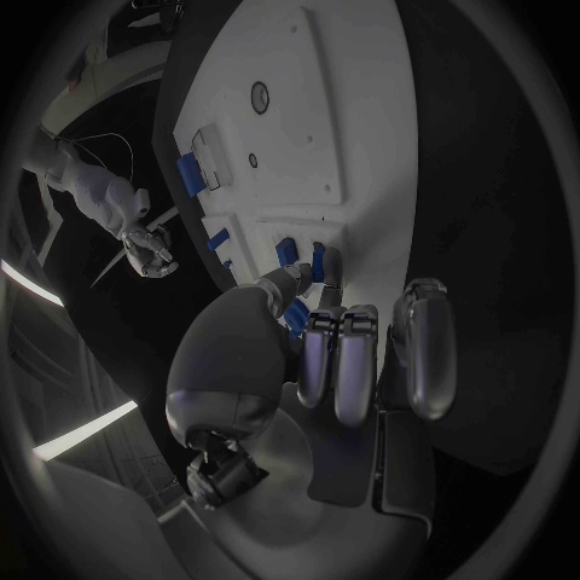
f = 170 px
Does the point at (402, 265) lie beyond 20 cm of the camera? no
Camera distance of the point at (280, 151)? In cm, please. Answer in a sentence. The point at (280, 151) appears at a camera distance of 11.8 cm.
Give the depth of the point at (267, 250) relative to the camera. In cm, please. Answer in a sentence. The point at (267, 250) appears at a camera distance of 21.6 cm.
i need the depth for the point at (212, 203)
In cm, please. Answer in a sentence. The scene depth at the point at (212, 203) is 28.1 cm.
